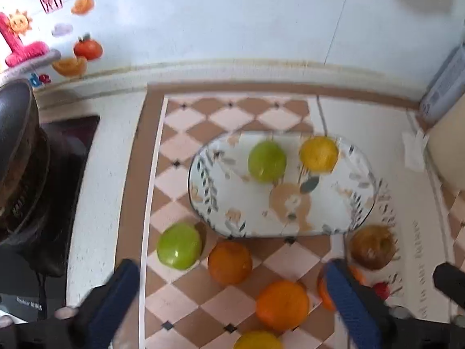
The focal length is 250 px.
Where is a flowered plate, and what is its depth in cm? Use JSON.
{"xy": [305, 203], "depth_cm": 35.0}
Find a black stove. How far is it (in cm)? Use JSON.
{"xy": [34, 294], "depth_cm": 29.1}
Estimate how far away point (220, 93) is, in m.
0.44
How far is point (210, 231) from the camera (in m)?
0.34
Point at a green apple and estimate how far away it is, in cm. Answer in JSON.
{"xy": [181, 243], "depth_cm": 28.8}
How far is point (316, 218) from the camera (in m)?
0.34
